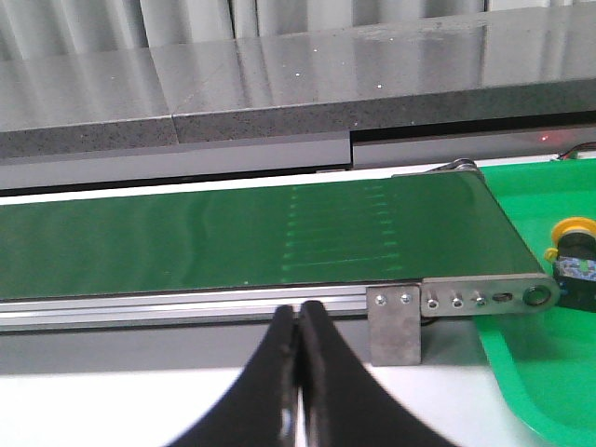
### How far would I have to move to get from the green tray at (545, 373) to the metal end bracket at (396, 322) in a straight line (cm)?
Roughly 10.0 centimetres.

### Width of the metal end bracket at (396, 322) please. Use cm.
Roughly 3.3 centimetres.

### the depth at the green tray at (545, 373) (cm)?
Roughly 29.8 centimetres.

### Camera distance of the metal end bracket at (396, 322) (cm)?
Roughly 30.2 centimetres.

